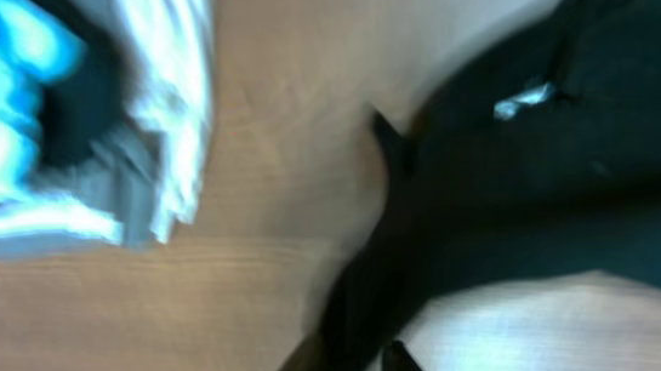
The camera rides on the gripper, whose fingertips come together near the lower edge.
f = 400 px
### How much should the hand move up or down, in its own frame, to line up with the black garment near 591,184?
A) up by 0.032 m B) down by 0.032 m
B

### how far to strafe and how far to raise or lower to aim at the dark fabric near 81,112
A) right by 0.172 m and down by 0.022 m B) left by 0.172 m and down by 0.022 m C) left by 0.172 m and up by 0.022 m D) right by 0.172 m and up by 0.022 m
C

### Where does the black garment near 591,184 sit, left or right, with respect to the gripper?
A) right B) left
A

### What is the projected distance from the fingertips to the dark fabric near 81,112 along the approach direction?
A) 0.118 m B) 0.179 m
B

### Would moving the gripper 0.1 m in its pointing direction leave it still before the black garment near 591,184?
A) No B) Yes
B

